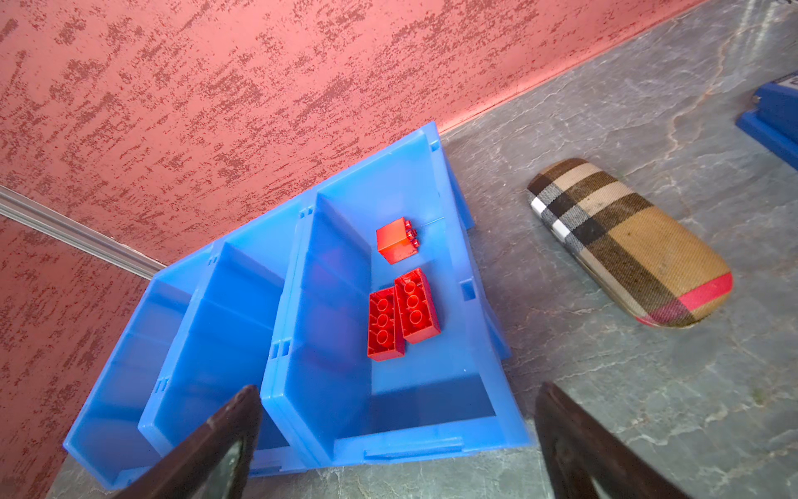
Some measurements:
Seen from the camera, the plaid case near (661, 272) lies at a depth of 7 in.
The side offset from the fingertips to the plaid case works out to 7 in to the right.
